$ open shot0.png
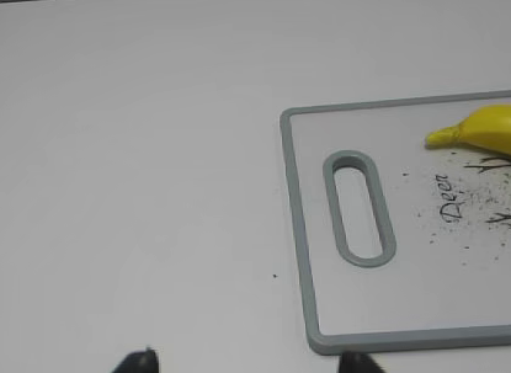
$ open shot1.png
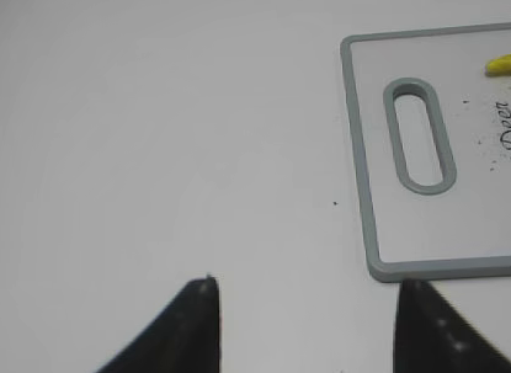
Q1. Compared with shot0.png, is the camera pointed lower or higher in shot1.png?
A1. lower

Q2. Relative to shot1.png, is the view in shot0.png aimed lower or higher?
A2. higher

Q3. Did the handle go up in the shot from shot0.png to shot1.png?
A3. yes

